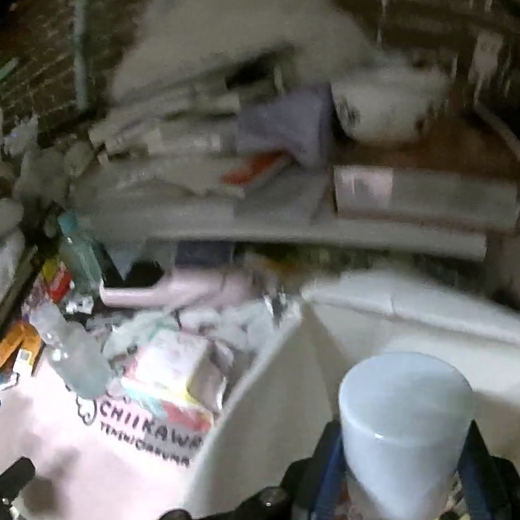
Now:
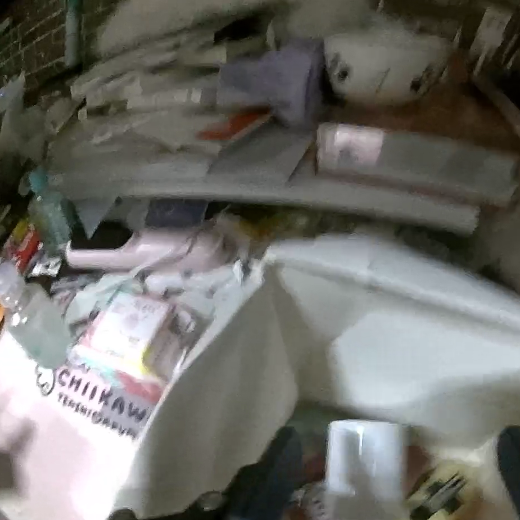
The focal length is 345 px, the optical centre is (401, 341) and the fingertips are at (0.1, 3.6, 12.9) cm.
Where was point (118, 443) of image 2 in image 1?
[163, 468]
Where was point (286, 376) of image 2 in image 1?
[324, 401]
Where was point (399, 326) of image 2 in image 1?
[422, 350]
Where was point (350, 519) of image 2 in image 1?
out of view
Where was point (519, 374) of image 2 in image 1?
out of view
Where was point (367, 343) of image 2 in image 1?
[394, 366]
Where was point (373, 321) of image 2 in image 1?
[398, 347]
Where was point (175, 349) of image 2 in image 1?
[216, 379]
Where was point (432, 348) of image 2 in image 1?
[451, 366]
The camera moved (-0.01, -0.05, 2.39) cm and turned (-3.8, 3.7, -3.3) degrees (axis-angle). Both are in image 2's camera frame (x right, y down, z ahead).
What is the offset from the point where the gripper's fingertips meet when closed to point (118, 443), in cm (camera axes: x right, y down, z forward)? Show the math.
In image 1: (163, 468)
Lens distortion: too large to triangulate
Estimated depth ≈ 18.1 cm
Right of the camera ≈ -20.8 cm
Down from the camera ≈ 7.5 cm
From the fingertips = (right, down, depth) - fingertips = (-20.8, 7.5, 18.1) - (0.1, 3.6, 12.9) = (-20.9, 3.9, 5.2) cm
Would closing now pinch that exact spot? no
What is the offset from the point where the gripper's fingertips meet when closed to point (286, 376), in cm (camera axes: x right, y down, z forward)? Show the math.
In image 1: (324, 401)
Lens distortion: too large to triangulate
Estimated depth ≈ 17.6 cm
Right of the camera ≈ -6.1 cm
Down from the camera ≈ 1.9 cm
From the fingertips = (right, down, depth) - fingertips = (-6.1, 1.9, 17.6) - (0.1, 3.6, 12.9) = (-6.2, -1.7, 4.7) cm
Would closing now pinch that exact spot? no
